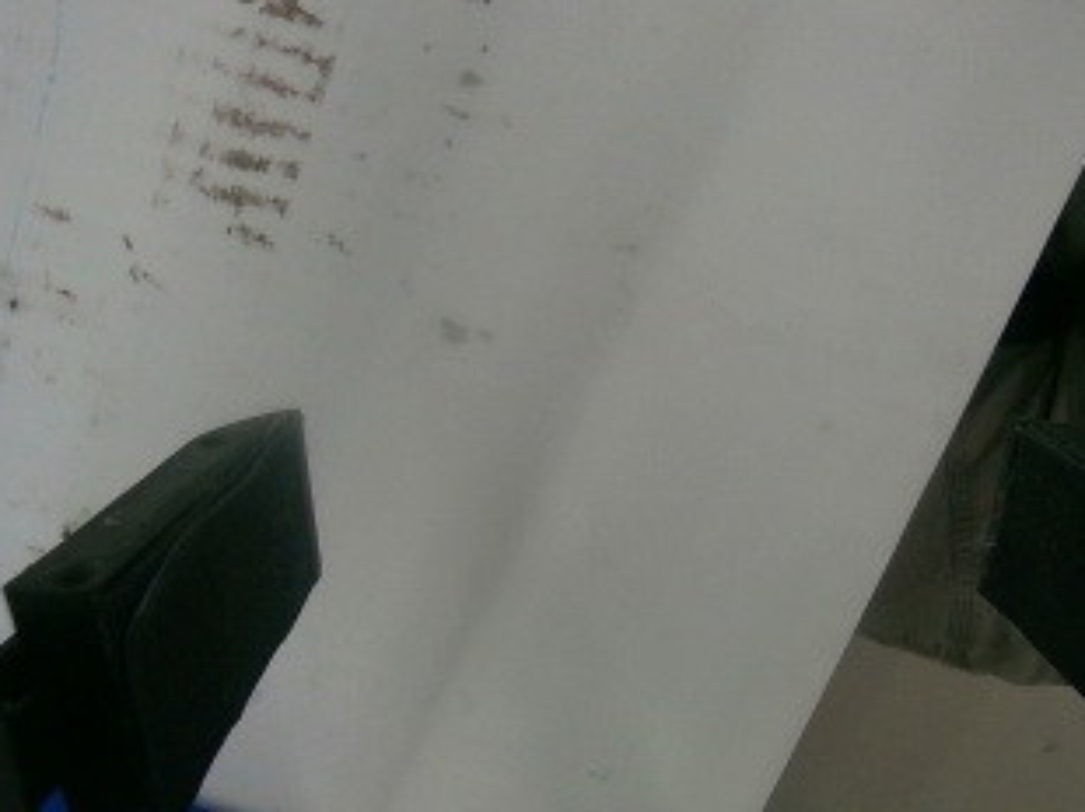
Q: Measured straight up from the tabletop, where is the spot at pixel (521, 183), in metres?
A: Its height is 0.000 m.
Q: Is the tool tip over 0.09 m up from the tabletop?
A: yes
